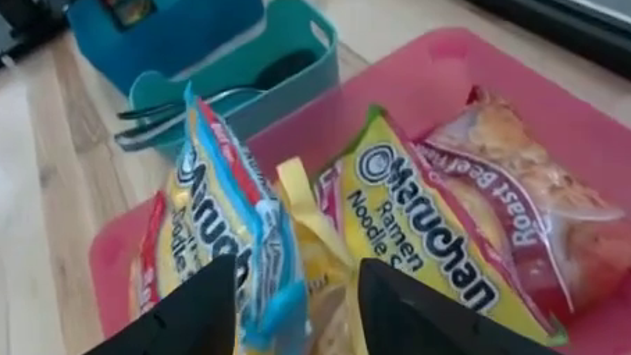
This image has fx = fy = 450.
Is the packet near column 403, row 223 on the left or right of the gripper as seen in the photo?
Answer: right
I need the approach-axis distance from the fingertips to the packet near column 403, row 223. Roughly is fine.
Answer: 9 cm
